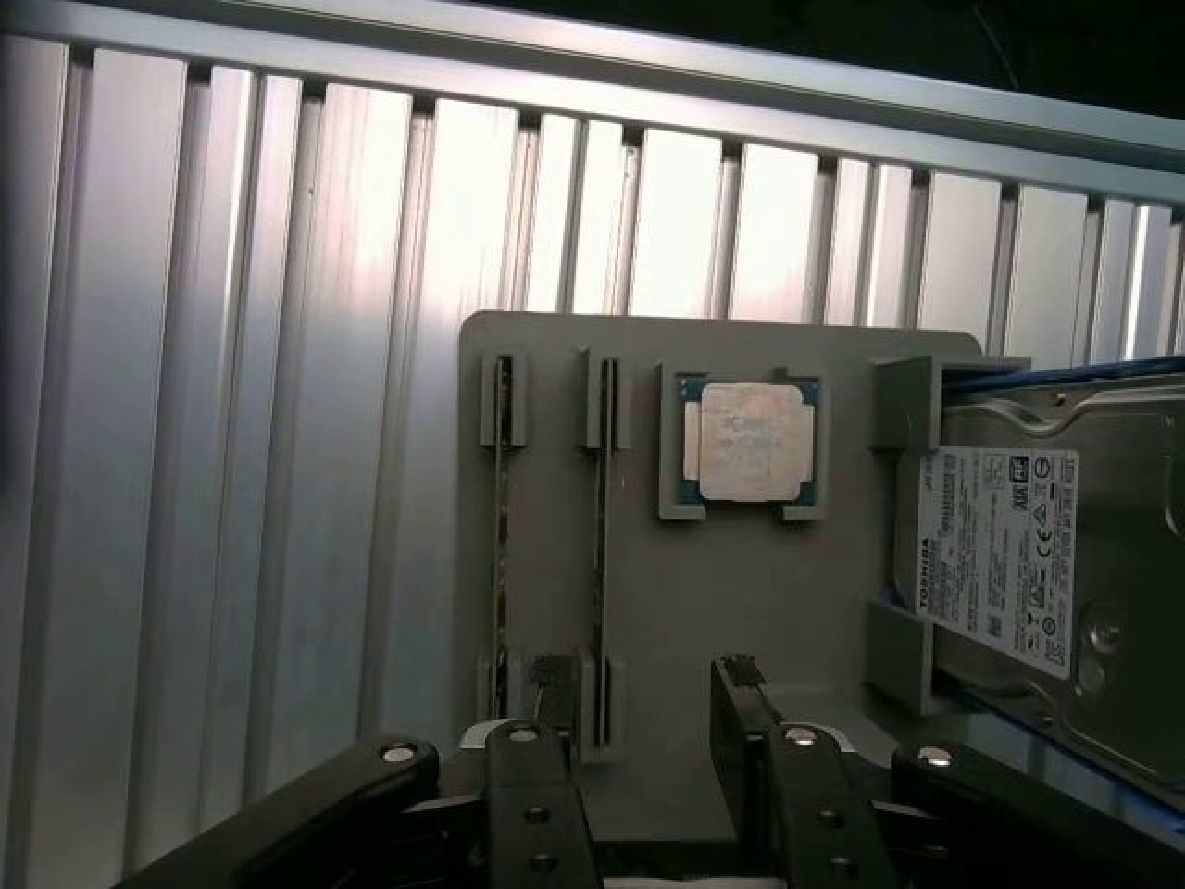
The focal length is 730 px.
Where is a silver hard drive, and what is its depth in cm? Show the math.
Location: (1037, 558)
Edges: (1039, 373), (1039, 726)
Size in pixels = 726 − 373 = 353 px
Physical size ≈ 10.2 cm
Depth = focal length × physical size ÷ size in pixels = 730 × 10.2 ÷ 353 = 21.1 cm
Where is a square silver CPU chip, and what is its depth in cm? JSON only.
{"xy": [750, 447], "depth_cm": 26.6}
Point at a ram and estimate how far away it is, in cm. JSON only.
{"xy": [602, 545], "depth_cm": 26.6}
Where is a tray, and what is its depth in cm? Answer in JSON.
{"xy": [639, 613], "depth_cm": 27.5}
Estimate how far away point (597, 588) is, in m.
0.269
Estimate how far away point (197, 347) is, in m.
0.267
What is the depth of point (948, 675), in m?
0.246
